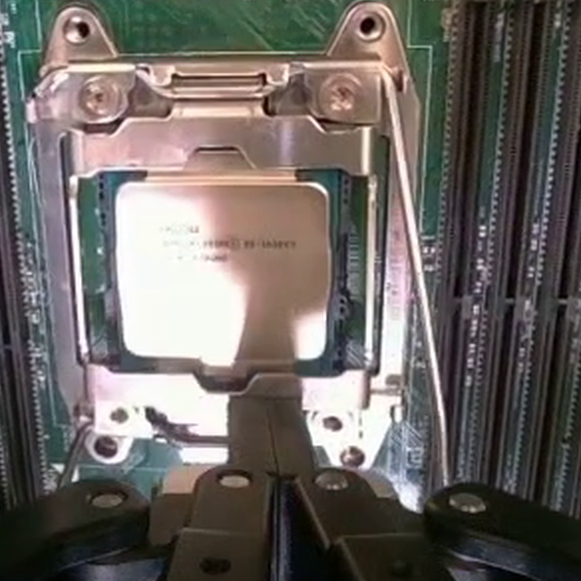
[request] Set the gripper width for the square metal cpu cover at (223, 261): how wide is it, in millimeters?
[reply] 43 mm, roughly.
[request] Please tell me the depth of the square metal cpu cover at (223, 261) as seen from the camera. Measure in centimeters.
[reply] The camera is 15.5 cm from the square metal cpu cover at (223, 261).
